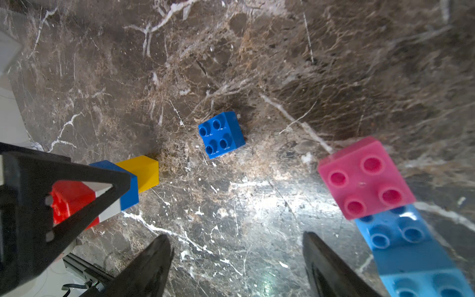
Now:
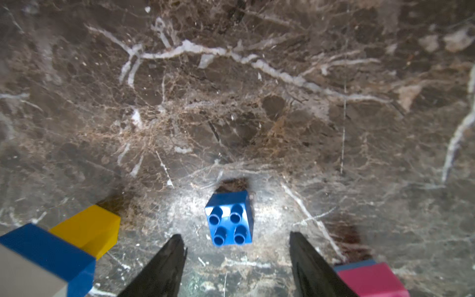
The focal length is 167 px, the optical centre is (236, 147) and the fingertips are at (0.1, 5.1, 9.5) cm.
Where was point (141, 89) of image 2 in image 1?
[154, 55]
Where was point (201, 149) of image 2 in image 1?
[195, 86]
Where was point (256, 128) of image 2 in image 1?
[230, 49]
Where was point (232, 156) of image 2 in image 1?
[217, 83]
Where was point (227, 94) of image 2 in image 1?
[204, 31]
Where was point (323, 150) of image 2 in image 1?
[289, 45]
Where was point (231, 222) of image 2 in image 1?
[214, 129]
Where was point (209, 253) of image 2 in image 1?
[218, 179]
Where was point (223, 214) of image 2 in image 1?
[210, 125]
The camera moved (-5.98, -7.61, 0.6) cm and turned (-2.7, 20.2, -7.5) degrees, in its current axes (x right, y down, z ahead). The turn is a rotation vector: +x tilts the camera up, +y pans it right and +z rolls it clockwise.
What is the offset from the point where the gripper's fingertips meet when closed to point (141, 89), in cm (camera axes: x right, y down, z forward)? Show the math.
In image 1: (154, 55)
Lens distortion: small
Without the rotation = (154, 55) rotated by (2.7, -20.2, 7.5) degrees = (76, -2)
Parallax in y = -2 - 89 = -91 px
Pixels from centre = -2 - 147 = -149 px
Depth = (focal length × move down - pixels from centre × move ahead) / parallax = (167 × (-7.61) - (-149) × 0.6) / (-91) = (-1270.87 - (-89.4)) / (-91) = -1181.47 / (-91) = 13.0 cm
Right of the camera ≈ -7.4 cm
Down from the camera ≈ -4.2 cm
From the fingertips = (right, down, depth) - fingertips = (-7.4, -4.2, 13.0) - (0.1, 5.1, 9.5) = (-7.5, -9.3, 3.5) cm
Between the fingers? no
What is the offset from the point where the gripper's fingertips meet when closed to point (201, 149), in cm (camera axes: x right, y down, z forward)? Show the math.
In image 1: (195, 86)
Lens distortion: small
Without the rotation = (195, 86) rotated by (2.7, -20.2, 7.5) degrees = (133, 56)
Parallax in y = 56 - 149 = -93 px
Pixels from centre = 56 - 147 = -91 px
Depth = (focal length × move down - pixels from centre × move ahead) / parallax = (167 × (-7.61) - (-91) × 0.6) / (-93) = (-1270.87 - (-54.6)) / (-93) = -1216.27 / (-93) = 13.1 cm
Right of the camera = (x - centre x) × depth / focal length = (201 - 236) × 13.1 / 167 = -2.7 cm
Down from the camera = (y - centre y) × depth / focal length = (149 - 147) × 13.1 / 167 = 0.2 cm
From the fingertips = (right, down, depth) - fingertips = (-2.7, 0.2, 13.1) - (0.1, 5.1, 9.5) = (-2.8, -4.9, 3.6) cm
Between the fingers? no
